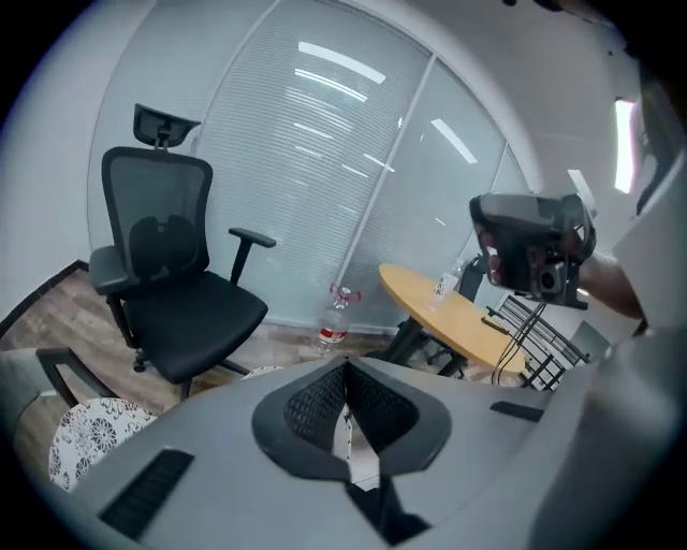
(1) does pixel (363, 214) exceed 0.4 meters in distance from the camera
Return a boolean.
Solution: True
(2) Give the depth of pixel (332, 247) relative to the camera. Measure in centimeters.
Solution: Around 108.1 centimeters
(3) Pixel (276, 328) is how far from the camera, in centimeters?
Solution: Around 119.9 centimeters
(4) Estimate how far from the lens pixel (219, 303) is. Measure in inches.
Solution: Around 23.1 inches
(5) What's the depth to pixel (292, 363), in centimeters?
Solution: Around 98.1 centimeters
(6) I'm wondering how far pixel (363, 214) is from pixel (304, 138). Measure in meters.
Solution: Around 0.580 meters
